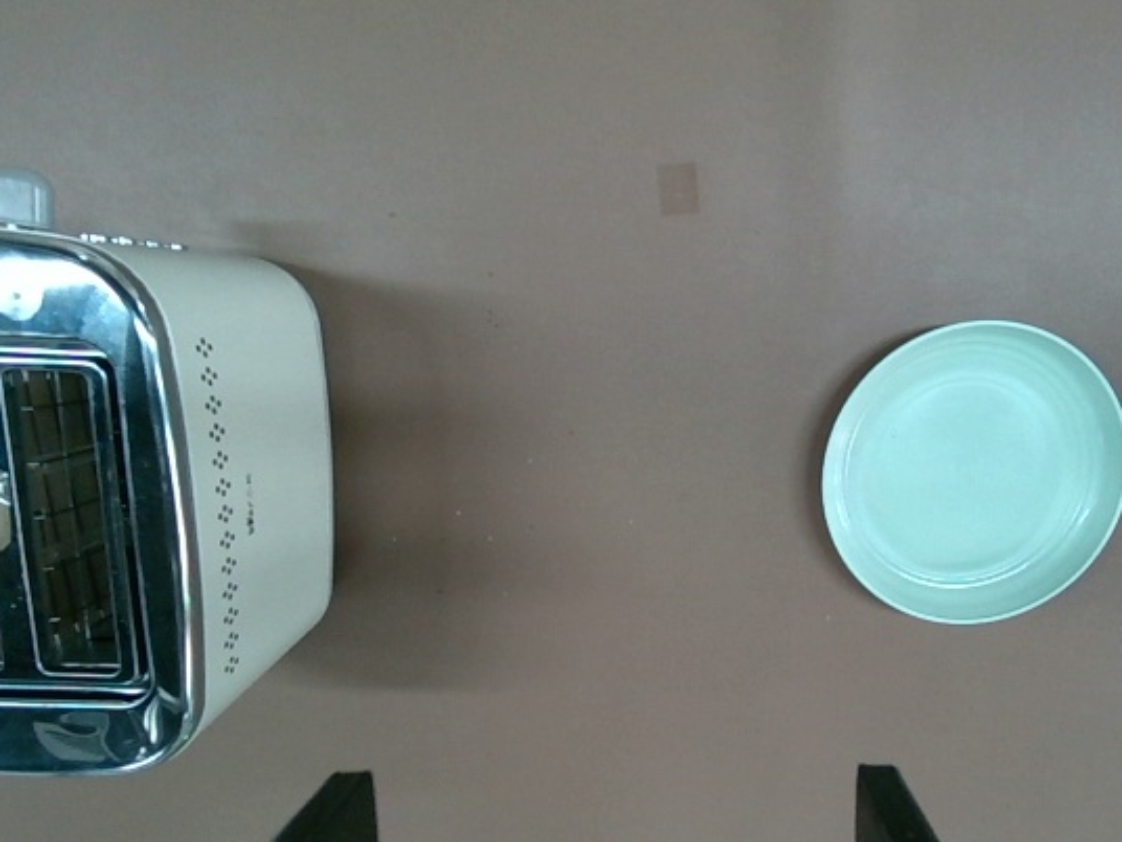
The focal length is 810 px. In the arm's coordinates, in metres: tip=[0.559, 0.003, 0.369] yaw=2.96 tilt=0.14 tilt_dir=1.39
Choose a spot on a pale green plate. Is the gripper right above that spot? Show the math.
Pale green plate: pixel (976, 472)
Spot straight below the gripper: (655, 443)
Offset right in the picture: about 0.210 m
Offset up in the picture: about -0.021 m
Picture right, in the arm's axes = (cos(yaw), sin(yaw)) = (cos(2.96), sin(2.96)) = (-0.984, 0.181)
Picture up, in the arm's axes = (-sin(yaw), cos(yaw)) = (-0.181, -0.984)
Move = offset right * picture right + offset up * picture up = 0.210 * (-0.984, 0.181) + (-0.021) * (-0.181, -0.984) = (-0.203, 0.059) m
New position = tip + move = (0.559, 0.003) + (-0.203, 0.059) = (0.356, 0.062) m
Distance to move = sqrt((-0.203)^2 + 0.059^2) = 0.211 m
Lined up (within 0.02 m)? 0.211 >= 0.02, so no
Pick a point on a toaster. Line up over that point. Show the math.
Toaster: pixel (143, 503)
Spot straight below the gripper: (655, 443)
Offset right in the picture: about -0.220 m
Offset up in the picture: about 0.012 m (measured parallel to the ground, though from here the point appears below the landing spot)
Picture right, in the arm's axes = (cos(yaw), sin(yaw)) = (cos(2.96), sin(2.96)) = (-0.984, 0.181)
Picture up, in the arm's axes = (-sin(yaw), cos(yaw)) = (-0.181, -0.984)
Move = offset right * picture right + offset up * picture up = -0.220 * (-0.984, 0.181) + 0.012 * (-0.181, -0.984) = (0.214, -0.052) m
New position = tip + move = (0.559, 0.003) + (0.214, -0.052) = (0.773, -0.049) m
Distance to move = sqrt(0.214^2 + (-0.052)^2) = 0.220 m
Lined up to begin with (within 0.02 m)? 0.220 >= 0.02, so no
